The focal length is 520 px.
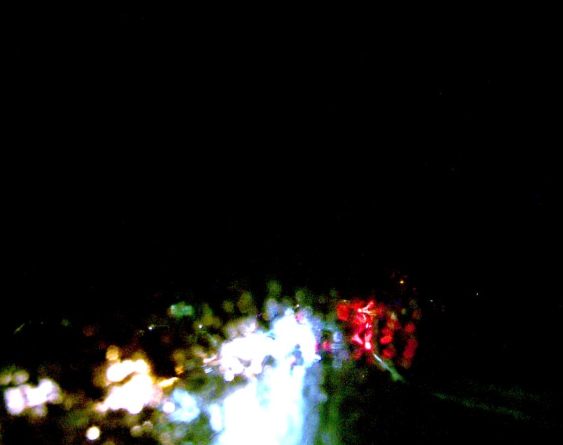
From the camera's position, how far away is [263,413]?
27.9 ft

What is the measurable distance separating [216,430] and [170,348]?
200 centimetres

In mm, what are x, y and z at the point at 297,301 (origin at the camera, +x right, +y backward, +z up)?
(384, -12915, -1919)

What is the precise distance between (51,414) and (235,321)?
8356mm

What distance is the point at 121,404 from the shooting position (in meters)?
6.62

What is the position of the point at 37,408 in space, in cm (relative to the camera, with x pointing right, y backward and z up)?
(-298, -635, -223)

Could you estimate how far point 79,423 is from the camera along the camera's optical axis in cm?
631

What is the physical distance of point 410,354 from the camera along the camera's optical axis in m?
42.6

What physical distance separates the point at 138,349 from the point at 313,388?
4861 millimetres

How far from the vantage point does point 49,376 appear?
673cm

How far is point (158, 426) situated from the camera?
6978 mm

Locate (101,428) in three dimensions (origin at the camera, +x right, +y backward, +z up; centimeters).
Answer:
(-224, -633, -249)

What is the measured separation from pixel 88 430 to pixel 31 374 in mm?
943

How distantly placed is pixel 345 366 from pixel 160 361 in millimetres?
5819

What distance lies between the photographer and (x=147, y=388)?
22.3 feet

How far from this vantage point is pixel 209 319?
568 inches

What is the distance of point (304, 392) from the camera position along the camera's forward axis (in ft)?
36.1
